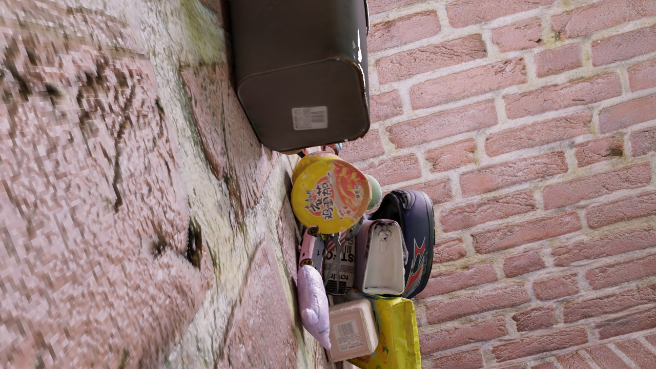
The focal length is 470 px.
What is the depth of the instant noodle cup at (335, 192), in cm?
85.2
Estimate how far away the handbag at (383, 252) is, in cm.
96.7
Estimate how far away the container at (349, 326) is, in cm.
81.7
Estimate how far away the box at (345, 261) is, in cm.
96.6
